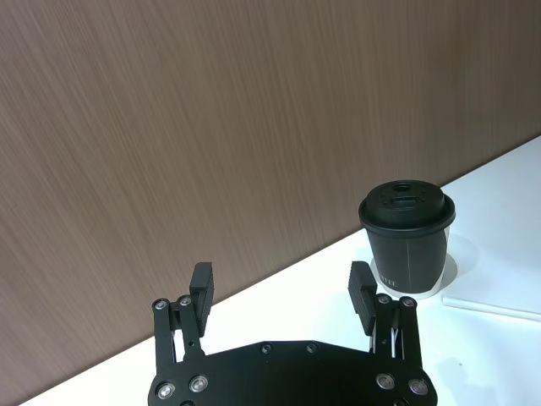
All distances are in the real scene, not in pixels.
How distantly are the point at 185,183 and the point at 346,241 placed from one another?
0.801 feet

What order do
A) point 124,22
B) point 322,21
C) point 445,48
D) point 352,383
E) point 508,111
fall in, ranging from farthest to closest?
point 508,111 > point 445,48 > point 322,21 > point 124,22 > point 352,383

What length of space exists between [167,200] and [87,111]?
0.382 feet

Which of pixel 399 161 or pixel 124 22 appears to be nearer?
pixel 124 22

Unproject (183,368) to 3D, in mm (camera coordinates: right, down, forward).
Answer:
(-33, 62, 125)

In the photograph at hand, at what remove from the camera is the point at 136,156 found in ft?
1.11

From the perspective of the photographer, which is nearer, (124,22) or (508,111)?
(124,22)

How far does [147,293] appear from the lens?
388mm

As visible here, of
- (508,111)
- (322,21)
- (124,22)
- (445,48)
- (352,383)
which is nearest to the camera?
(352,383)

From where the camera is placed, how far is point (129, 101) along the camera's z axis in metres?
0.32

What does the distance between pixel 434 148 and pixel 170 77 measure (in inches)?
15.87

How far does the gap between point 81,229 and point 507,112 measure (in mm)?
663

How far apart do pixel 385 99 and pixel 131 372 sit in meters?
0.46

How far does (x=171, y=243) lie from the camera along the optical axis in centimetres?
38.2

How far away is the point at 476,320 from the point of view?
306 millimetres

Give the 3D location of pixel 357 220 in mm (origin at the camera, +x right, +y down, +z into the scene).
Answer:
(131, 23, 492)

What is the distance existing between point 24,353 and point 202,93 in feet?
1.10

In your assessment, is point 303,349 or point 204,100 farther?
point 204,100

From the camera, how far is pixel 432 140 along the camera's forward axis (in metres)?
0.51

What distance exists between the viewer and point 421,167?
1.686ft

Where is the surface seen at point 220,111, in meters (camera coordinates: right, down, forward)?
(-0.053, -0.101, 0.359)

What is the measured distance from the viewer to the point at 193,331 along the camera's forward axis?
5.84 inches

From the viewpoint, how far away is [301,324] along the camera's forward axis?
0.36 meters
